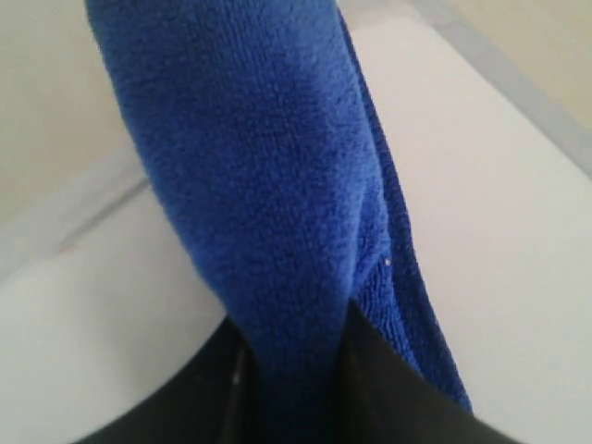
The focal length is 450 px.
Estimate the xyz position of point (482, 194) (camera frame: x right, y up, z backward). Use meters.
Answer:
(0.069, 0.003, -0.169)

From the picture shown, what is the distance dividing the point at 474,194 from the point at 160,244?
0.112 meters

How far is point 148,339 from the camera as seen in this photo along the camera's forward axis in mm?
141

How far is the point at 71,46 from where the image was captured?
0.551 feet

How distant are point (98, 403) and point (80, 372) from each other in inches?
0.42

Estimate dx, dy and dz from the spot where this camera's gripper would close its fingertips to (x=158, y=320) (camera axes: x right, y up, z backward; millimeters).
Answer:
(-42, -5, -23)

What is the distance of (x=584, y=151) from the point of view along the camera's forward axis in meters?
0.178

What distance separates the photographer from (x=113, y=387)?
0.447ft

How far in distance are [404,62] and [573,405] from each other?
0.437 feet

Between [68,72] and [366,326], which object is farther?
[68,72]

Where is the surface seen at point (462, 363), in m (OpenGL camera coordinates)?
(0.054, -0.051, -0.148)

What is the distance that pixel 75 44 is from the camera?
168mm

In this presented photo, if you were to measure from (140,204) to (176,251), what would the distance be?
20mm

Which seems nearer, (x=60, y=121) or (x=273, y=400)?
(x=273, y=400)

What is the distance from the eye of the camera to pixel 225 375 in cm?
7.8

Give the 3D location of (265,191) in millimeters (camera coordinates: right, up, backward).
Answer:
(-6, 2, -90)

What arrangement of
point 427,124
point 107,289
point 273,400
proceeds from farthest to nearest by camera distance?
point 427,124 > point 107,289 > point 273,400

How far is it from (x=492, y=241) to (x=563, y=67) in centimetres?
8.5

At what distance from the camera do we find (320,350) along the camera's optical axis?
0.088 metres

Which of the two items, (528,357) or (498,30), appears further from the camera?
(498,30)

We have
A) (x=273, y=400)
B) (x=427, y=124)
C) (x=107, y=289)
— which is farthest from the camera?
(x=427, y=124)

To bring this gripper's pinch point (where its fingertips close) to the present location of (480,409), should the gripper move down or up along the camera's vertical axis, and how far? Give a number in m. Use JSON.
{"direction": "down", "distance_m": 0.032}

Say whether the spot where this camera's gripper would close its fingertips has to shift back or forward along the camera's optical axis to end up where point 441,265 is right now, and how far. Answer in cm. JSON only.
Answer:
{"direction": "forward", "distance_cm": 3.7}

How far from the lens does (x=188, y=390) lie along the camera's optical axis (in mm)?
73

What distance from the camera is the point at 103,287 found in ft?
0.471

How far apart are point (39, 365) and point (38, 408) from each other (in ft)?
0.038

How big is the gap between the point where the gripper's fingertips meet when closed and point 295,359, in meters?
0.034
